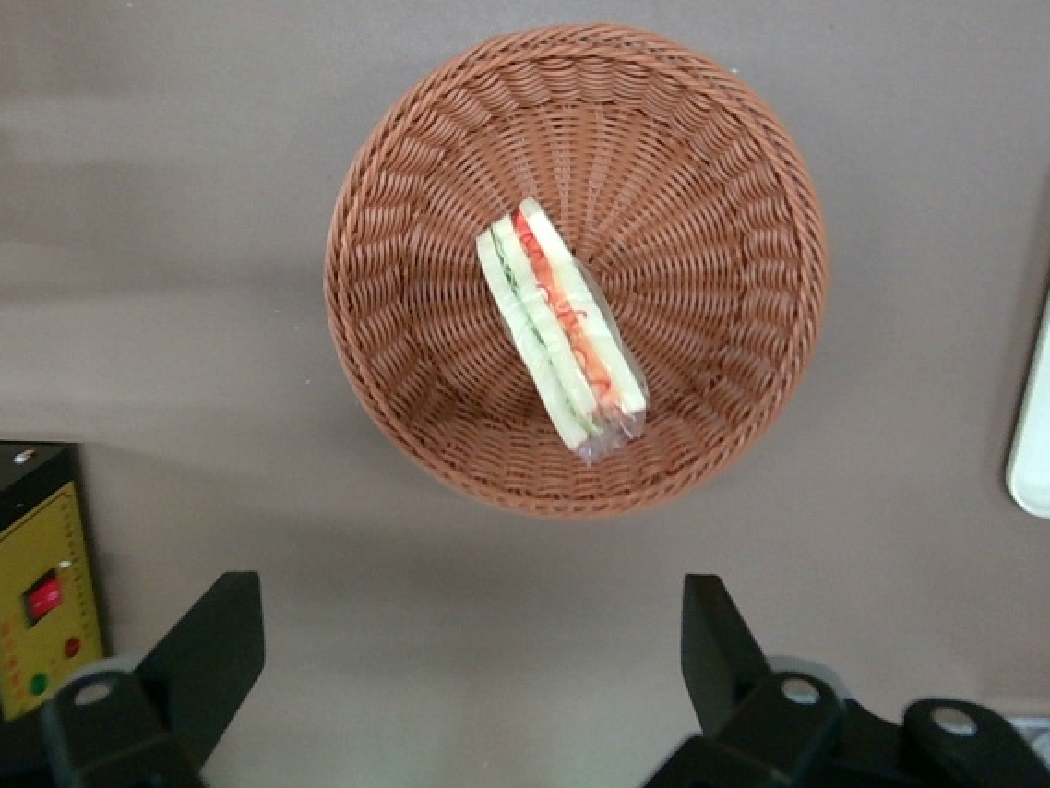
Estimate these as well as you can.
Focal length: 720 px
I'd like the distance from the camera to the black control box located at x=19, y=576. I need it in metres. 0.449 metres
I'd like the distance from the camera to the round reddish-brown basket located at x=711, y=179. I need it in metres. 0.443 metres
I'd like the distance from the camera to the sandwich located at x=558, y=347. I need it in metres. 0.382 metres
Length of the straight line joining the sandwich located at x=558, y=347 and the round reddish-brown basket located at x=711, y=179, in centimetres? 15.5 centimetres
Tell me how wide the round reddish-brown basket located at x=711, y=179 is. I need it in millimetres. 293 millimetres
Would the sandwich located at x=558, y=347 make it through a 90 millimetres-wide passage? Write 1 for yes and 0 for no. 1
